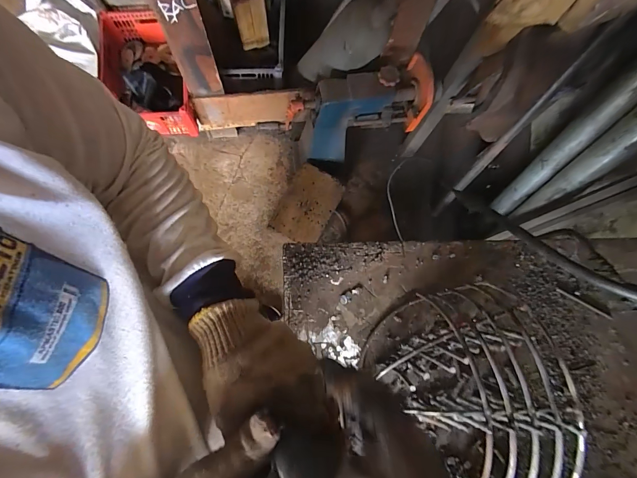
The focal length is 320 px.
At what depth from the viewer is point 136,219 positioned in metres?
0.280

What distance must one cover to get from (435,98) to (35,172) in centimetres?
113.1

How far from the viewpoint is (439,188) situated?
4.619 feet

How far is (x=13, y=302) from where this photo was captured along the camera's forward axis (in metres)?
0.143

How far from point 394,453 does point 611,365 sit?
0.438 m

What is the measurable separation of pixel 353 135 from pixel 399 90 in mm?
298

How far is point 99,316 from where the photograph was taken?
7.69 inches

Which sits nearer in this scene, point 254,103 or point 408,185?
point 254,103

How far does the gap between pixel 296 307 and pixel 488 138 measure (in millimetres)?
939

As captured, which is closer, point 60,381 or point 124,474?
point 60,381

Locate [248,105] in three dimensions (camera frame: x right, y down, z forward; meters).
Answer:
(-0.263, -0.491, 1.205)

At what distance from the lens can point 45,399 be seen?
17.1 cm

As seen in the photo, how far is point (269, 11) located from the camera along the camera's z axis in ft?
4.439

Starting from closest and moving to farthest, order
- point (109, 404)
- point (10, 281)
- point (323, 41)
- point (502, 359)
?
point (10, 281) → point (109, 404) → point (502, 359) → point (323, 41)

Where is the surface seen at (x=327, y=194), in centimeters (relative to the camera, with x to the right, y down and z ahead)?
(3.1, -16.7, 125.2)

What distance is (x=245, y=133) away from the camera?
1.418 metres

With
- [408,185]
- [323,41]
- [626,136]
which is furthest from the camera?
[408,185]

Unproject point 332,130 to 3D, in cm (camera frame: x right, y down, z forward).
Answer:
(4.7, -37.4, 114.5)

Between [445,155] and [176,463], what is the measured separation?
1434mm

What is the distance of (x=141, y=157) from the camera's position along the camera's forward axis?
27.5 centimetres

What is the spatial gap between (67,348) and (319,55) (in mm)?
1155

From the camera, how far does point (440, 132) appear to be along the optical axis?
4.594ft

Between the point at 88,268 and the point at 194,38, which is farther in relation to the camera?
the point at 194,38
